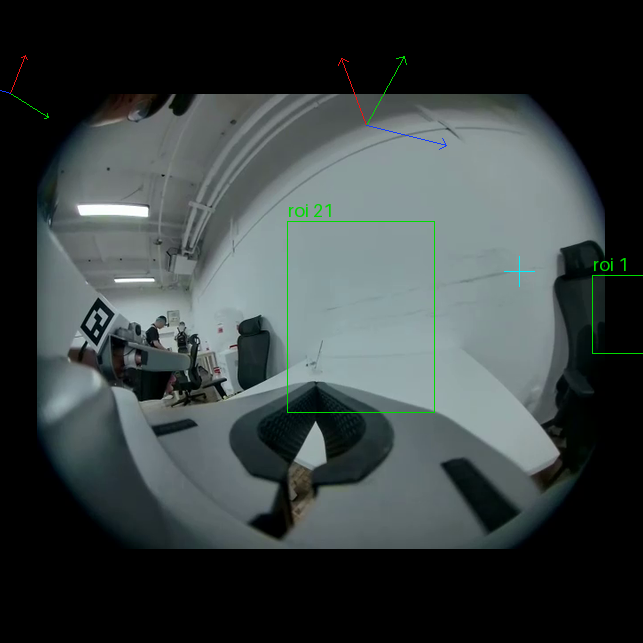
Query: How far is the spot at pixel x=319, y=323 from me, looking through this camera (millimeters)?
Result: 888
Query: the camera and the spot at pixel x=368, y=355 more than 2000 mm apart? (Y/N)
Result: N
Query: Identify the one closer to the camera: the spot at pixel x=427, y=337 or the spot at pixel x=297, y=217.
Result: spot at pixel x=427, y=337
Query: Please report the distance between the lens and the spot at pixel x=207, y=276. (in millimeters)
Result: 2321
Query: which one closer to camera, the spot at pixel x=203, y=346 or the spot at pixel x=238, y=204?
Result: spot at pixel x=238, y=204
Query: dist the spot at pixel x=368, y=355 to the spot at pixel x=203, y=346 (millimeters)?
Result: 3801
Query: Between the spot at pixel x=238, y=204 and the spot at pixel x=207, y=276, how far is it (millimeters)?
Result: 1649
